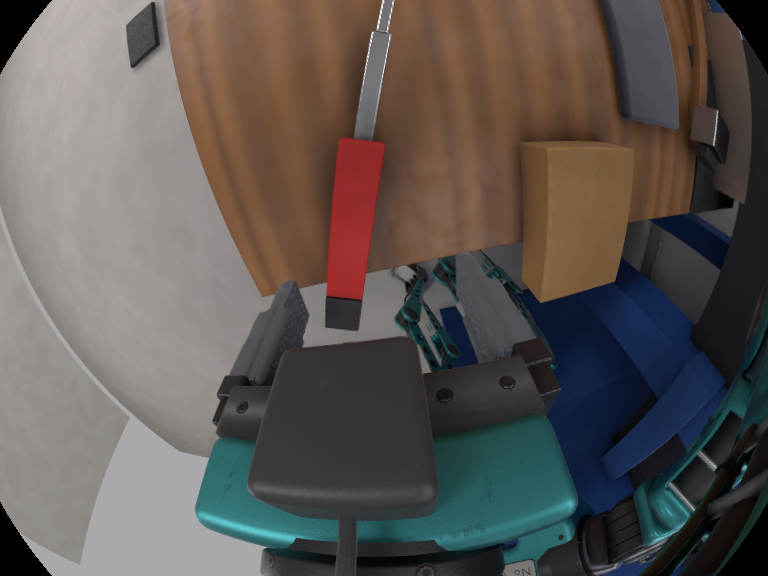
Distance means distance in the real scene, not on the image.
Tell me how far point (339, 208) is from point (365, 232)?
1.18 inches

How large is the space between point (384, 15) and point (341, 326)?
292 mm

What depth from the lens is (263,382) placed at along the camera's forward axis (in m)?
0.094

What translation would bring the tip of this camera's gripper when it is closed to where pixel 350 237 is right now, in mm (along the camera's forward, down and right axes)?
(63, -42, -25)

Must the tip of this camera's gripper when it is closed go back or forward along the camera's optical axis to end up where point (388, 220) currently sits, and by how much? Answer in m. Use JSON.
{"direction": "forward", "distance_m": 0.092}

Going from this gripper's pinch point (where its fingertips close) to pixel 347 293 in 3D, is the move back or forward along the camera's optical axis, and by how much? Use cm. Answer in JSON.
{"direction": "forward", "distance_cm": 9.5}

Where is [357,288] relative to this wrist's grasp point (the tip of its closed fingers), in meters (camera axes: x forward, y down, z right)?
(0.092, 0.001, -0.021)

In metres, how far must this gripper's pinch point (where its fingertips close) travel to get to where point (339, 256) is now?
0.085

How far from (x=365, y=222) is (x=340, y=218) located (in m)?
0.021

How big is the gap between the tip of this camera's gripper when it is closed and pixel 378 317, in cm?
130.2

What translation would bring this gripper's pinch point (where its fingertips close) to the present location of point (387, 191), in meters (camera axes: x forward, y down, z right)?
(0.076, -0.089, 0.007)

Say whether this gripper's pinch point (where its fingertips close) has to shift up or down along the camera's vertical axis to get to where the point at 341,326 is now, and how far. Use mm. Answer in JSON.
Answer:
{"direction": "down", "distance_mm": 41}

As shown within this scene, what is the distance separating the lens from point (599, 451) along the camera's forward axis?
1.882 feet

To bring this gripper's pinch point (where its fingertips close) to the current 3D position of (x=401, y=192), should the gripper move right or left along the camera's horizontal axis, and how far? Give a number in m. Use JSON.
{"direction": "right", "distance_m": 0.020}

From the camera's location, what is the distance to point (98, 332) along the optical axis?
155.1 cm

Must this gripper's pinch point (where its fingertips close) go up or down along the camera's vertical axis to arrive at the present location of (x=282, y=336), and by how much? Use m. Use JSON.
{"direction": "down", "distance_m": 0.025}

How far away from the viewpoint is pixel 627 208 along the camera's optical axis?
187mm

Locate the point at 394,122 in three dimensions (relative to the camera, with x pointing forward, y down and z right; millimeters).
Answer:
(199, -143, 9)

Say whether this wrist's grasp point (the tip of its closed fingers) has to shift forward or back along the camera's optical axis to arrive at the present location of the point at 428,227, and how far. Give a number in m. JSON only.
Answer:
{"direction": "forward", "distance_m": 0.097}

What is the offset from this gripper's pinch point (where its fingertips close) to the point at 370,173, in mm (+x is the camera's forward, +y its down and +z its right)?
(33, -88, -7)
